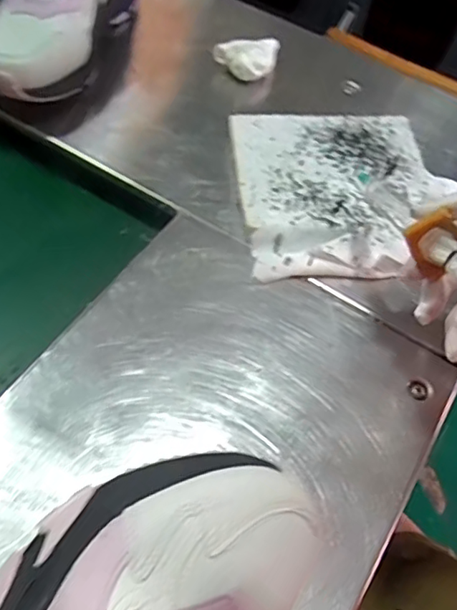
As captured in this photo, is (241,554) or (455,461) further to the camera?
(455,461)

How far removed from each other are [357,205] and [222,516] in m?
0.283

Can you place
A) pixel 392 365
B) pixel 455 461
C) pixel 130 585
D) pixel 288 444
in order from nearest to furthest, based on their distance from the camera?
1. pixel 130 585
2. pixel 288 444
3. pixel 392 365
4. pixel 455 461

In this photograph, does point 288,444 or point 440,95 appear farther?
point 440,95

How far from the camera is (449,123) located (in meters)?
0.544

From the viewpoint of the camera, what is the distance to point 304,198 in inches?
17.24

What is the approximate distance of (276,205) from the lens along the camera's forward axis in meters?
0.433

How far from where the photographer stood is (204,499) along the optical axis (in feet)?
0.769

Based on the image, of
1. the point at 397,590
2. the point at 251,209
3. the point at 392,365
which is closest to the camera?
the point at 392,365

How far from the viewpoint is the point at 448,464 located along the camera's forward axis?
1.139 meters

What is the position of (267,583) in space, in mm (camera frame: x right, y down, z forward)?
(16, 116, 235)

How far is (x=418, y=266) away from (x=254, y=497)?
173 millimetres

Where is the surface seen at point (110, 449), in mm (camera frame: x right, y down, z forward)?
(-70, 85, 333)

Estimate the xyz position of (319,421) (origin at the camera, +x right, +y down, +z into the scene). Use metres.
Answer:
(0.057, 0.073, 0.358)

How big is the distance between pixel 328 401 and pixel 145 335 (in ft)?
0.417

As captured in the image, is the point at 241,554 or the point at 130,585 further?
the point at 241,554

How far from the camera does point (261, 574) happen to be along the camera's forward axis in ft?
0.769

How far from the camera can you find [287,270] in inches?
16.27

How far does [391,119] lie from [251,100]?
13.2 centimetres

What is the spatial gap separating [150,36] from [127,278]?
302 millimetres

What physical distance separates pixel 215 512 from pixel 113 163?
32.5 cm

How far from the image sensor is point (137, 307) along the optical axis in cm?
39.2

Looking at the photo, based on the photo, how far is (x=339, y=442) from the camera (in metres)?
0.352
